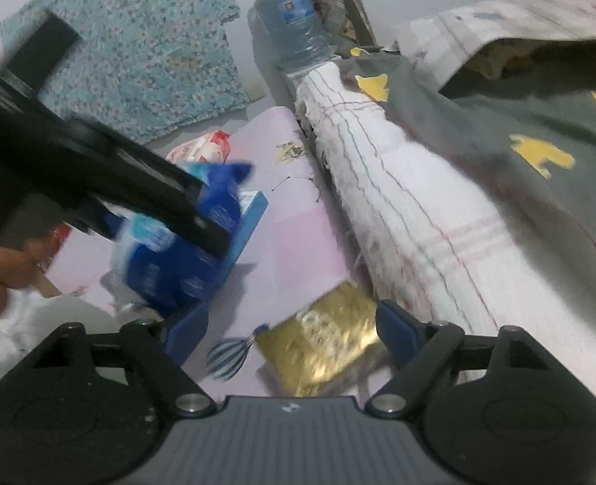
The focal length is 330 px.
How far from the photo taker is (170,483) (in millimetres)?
36

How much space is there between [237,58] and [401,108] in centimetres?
144.3

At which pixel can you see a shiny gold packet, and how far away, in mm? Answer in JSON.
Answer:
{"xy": [322, 343], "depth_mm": 183}

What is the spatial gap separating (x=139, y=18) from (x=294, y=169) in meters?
1.490

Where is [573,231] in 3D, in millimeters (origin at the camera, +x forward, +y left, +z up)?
(126, -137, 4)

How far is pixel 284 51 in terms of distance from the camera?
51.90 inches

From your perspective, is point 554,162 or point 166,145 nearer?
point 554,162

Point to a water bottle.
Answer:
[290,21]

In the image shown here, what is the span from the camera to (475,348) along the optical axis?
77 mm

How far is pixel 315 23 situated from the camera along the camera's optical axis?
1.223 meters

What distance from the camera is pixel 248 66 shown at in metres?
1.481

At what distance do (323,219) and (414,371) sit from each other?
25.3 centimetres

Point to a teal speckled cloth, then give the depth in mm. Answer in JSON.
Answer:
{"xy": [130, 44], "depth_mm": 1286}

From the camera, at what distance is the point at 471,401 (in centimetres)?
5.2

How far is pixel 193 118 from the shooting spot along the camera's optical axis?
1572 mm

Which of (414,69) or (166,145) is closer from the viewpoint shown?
(414,69)

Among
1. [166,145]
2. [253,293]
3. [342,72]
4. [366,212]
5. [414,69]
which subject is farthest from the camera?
[166,145]

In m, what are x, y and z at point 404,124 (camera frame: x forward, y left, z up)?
(0.277, -0.096, 0.105)

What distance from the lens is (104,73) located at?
52.64 inches

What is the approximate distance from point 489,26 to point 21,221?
468mm
